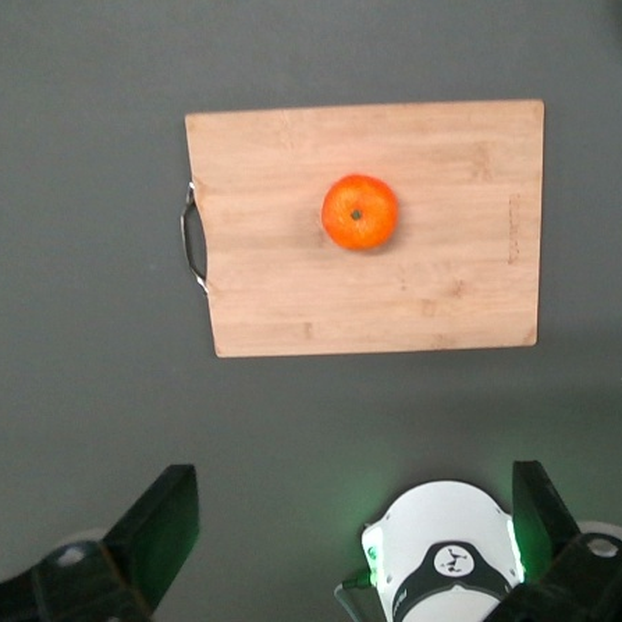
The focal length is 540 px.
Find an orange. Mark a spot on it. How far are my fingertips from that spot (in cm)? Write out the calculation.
Where the fingertips would meet: pixel (357, 497), depth ~ 16.4 cm
Orange: pixel (361, 208), depth ~ 46.3 cm
Forward = object depth - fingertip depth = 46.3 - 16.4 = 29.9 cm
Right of the fingertips ~ -1.5 cm
Down from the fingertips ~ -13.6 cm
Distance = sqrt(forward**2 + right**2 + down**2) = sqrt(29.9**2 + (-1.5)**2 + (-13.6)**2) = 32.9 cm
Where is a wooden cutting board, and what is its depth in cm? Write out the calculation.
Location: (452, 281)
Edge pixels: (205, 235), (538, 222)
Span in the image = sqrt((538 - 205)**2 + (235 - 222)**2) = 333 px
True span ~ 32.3 cm
Depth = focal length * true span / span in the image = 540 * 32.3 / 333 = 52.4 cm
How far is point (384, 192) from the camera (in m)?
0.473
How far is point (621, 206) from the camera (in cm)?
53.1
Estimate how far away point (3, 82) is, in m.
0.495
